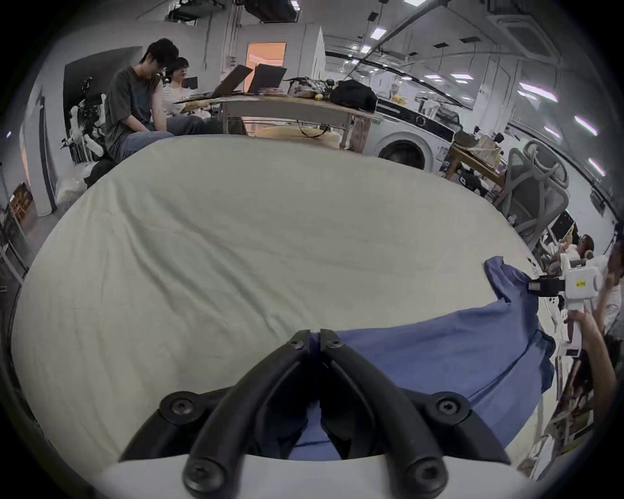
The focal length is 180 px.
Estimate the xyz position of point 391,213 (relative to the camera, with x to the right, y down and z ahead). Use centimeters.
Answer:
(17.7, -8.1, 38.5)

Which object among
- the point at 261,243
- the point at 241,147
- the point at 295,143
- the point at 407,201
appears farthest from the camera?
the point at 295,143

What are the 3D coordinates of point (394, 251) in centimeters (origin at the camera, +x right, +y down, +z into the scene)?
(14.1, 0.2, 29.7)

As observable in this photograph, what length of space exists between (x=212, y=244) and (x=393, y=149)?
1.194 m

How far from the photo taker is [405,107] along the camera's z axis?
77.8 centimetres

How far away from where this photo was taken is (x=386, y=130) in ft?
2.945

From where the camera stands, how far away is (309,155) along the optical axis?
0.567 meters

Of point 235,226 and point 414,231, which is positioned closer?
point 235,226

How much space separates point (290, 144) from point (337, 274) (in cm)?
60.0

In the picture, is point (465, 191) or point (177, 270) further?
point (465, 191)

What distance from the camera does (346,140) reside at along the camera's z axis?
1019 millimetres

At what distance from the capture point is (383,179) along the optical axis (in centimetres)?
53.1

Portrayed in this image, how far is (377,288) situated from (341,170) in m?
0.406

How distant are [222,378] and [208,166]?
48.6 cm

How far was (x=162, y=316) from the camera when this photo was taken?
0.157 meters

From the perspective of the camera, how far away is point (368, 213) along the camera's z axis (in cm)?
36.6

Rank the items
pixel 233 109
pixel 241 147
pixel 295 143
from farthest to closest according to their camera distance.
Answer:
pixel 233 109 > pixel 295 143 > pixel 241 147

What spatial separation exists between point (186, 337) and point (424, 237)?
43.6 centimetres

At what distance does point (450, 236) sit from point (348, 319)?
36.7 cm

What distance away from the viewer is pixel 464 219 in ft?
1.580

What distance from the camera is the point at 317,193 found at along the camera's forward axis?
0.386 m

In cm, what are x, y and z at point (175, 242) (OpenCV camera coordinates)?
(-20.4, -1.2, 22.9)
